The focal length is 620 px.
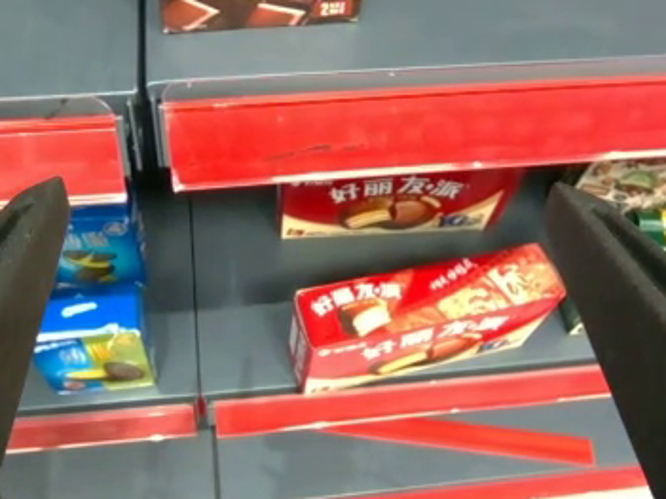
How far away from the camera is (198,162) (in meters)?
0.302

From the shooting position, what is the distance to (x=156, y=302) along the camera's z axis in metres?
0.669

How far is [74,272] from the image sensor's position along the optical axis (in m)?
0.592

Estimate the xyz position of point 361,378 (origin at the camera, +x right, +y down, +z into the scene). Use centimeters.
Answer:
(2.6, 13.0, 63.9)

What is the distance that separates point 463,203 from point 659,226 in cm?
19.8

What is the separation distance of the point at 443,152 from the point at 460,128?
0.048 ft

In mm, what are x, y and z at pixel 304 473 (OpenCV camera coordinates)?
(-39, 286, 803)

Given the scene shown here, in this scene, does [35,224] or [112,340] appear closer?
[35,224]

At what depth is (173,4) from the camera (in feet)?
0.961

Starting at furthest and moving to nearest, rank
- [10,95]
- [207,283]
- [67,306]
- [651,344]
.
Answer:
1. [207,283]
2. [67,306]
3. [10,95]
4. [651,344]

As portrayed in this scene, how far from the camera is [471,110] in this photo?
1.013ft

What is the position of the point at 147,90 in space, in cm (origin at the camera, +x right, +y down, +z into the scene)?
(-9.1, -7.8, 29.1)

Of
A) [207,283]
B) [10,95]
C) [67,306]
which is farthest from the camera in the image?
[207,283]

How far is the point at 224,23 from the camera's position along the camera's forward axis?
1.015 ft

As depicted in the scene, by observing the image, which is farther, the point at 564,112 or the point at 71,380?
the point at 71,380

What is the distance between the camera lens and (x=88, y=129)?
0.275 m

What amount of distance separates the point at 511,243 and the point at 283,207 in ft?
0.909

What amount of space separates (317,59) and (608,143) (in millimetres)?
157

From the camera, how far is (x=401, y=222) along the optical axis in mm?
742

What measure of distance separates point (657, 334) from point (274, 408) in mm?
577

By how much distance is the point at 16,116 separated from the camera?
0.271 meters

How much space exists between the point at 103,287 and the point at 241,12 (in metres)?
0.318

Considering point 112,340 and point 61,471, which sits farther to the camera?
point 61,471
